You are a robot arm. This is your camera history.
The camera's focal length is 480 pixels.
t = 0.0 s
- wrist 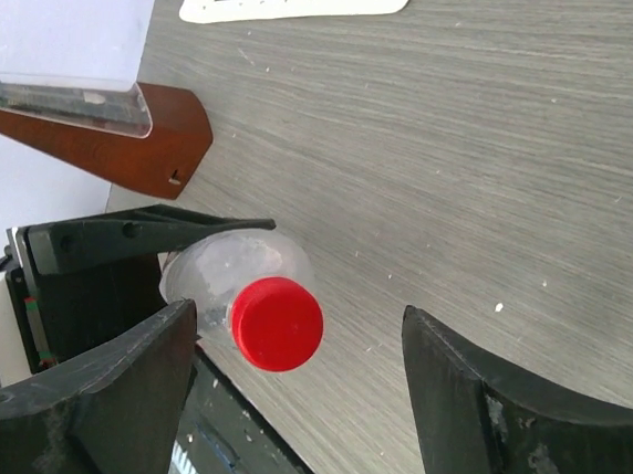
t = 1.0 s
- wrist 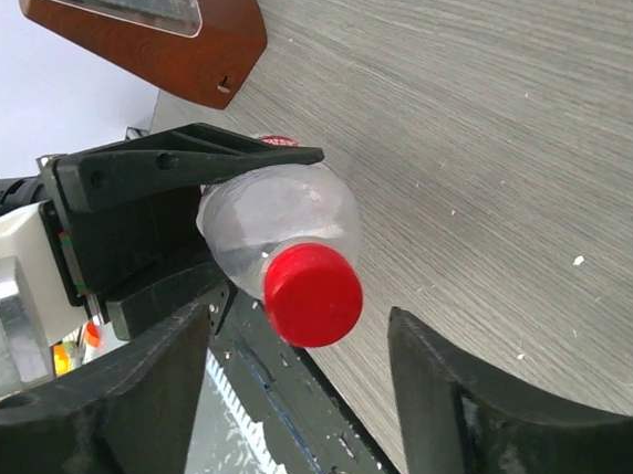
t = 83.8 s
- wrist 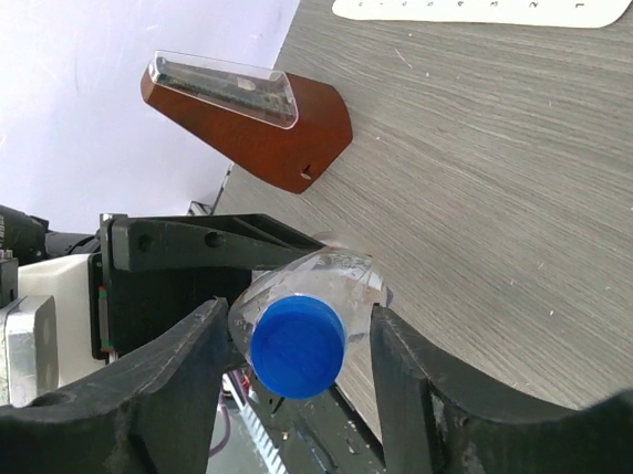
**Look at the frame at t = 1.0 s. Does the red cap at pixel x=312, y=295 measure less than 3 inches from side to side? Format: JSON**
{"result": true}

